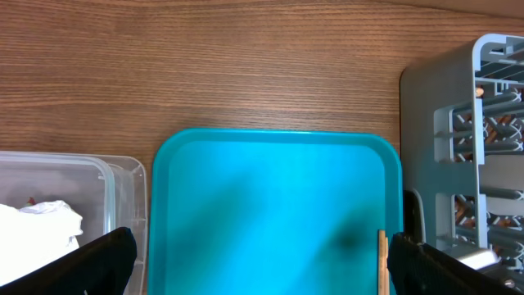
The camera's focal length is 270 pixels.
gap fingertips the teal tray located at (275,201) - 23 cm
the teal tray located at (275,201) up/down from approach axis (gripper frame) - down 13 cm
